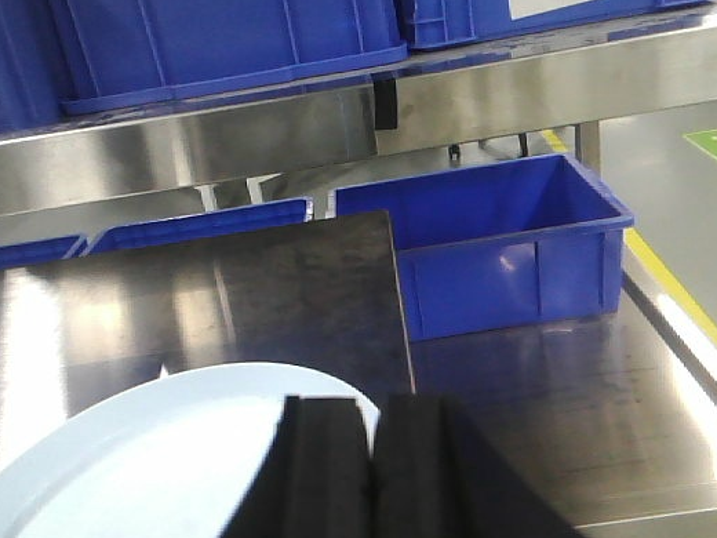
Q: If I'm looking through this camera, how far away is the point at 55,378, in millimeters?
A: Its depth is about 425 mm.
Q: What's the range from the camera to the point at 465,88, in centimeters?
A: Depth: 53.0 cm.
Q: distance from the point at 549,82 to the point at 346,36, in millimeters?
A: 250 mm or so.
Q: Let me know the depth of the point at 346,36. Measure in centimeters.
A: 69.6 cm.
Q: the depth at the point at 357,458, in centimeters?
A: Roughly 9.7 cm.
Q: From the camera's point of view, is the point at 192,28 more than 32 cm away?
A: yes
